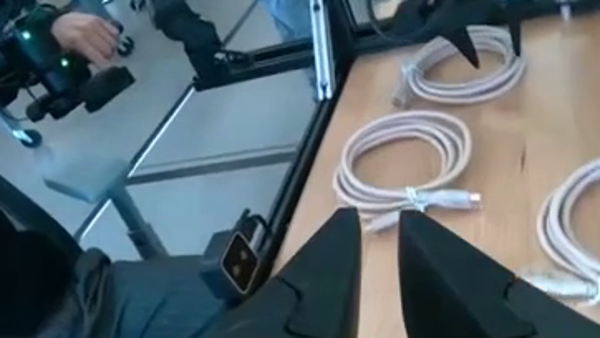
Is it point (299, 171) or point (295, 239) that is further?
point (299, 171)

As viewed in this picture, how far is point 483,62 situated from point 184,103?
8.552 ft

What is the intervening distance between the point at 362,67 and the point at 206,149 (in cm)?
185.9

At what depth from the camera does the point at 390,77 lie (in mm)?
719

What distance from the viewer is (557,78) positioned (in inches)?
22.33

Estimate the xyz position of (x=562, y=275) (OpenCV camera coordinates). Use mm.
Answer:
(190, 77, 380)

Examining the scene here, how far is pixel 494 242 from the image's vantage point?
1.428ft

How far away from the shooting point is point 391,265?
1.514 feet

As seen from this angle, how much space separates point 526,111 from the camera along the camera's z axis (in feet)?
1.79

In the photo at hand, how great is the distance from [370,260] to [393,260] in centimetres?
2.2

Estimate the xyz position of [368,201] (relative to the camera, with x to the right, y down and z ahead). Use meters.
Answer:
(0.070, 0.031, 0.537)

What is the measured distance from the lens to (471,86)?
610mm

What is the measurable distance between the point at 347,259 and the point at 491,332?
0.083ft

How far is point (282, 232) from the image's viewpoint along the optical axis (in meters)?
0.55

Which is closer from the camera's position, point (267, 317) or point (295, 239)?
point (267, 317)

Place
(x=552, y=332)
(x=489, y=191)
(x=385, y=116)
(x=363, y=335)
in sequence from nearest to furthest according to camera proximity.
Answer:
(x=552, y=332), (x=363, y=335), (x=489, y=191), (x=385, y=116)

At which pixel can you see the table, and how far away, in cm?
[534,159], 48.8 cm

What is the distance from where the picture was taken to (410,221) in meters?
0.10
